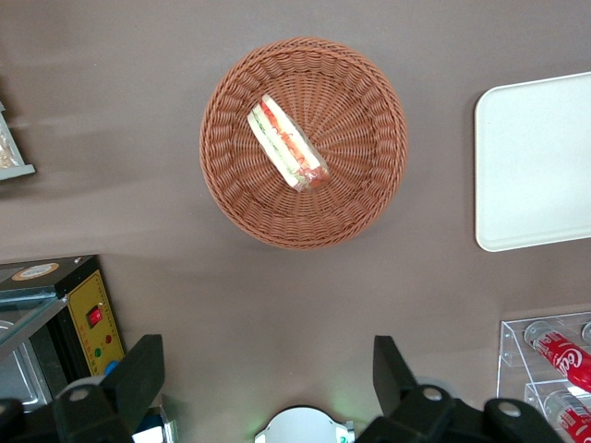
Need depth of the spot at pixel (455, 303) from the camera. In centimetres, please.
64.5 centimetres
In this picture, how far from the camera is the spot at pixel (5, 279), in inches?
21.1 inches
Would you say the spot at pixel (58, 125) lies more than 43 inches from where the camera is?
no
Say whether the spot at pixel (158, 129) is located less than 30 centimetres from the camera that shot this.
no
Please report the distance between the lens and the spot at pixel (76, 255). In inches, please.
23.8 inches
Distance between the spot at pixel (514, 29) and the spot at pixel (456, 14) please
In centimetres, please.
8.9 centimetres
